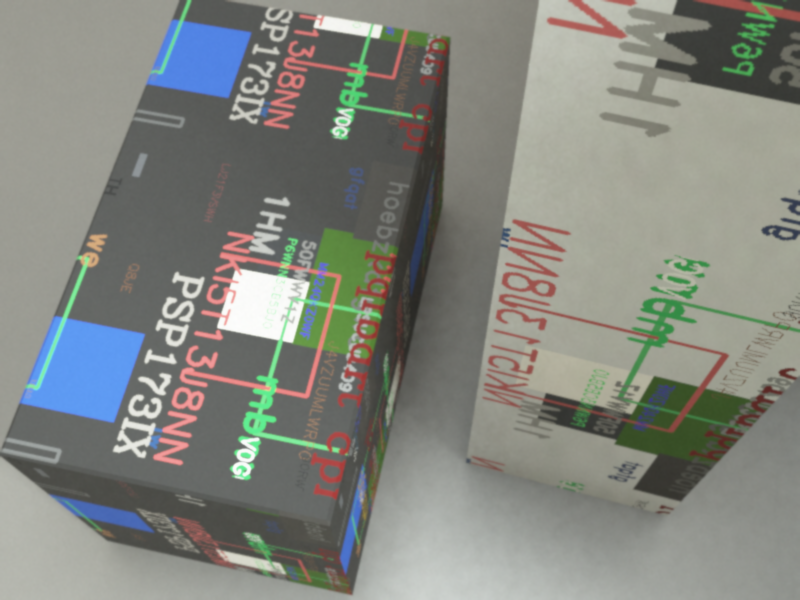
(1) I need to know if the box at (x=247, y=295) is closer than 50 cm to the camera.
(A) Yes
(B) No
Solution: A
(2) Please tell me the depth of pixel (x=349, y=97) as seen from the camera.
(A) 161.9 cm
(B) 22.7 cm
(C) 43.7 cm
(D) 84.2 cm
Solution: B
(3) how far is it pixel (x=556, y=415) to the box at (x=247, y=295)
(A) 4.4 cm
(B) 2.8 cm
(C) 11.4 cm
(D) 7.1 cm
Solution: D
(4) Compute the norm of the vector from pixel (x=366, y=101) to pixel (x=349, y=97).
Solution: 0.4 cm
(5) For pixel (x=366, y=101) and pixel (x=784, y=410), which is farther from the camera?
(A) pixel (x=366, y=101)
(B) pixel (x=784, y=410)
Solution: B
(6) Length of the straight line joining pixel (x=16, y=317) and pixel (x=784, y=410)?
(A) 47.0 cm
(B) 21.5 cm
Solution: B
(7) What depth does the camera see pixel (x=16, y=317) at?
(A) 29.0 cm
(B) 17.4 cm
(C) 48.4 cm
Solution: A
